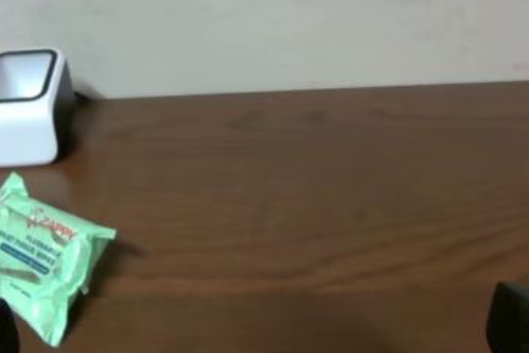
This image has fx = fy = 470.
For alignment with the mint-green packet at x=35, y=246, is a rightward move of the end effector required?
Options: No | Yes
No
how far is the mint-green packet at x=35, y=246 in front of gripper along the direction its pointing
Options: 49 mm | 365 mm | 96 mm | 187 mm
187 mm
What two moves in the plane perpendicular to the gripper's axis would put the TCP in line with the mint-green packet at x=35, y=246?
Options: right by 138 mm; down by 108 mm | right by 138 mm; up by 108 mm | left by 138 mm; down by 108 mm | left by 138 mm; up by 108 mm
left by 138 mm; down by 108 mm
